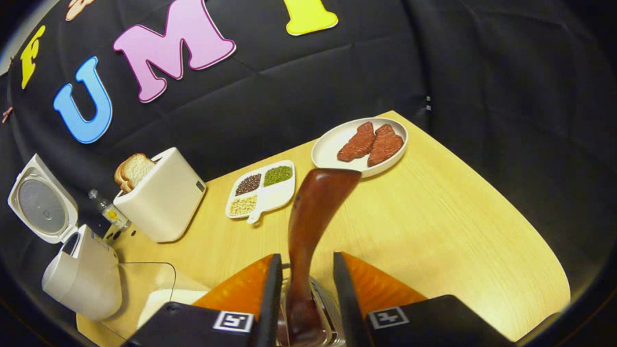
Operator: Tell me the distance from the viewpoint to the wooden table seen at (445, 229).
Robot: 221 mm, roughly.
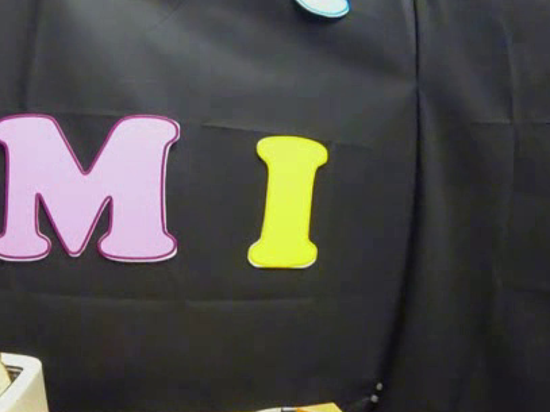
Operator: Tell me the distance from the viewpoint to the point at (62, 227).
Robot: 726 mm, roughly.
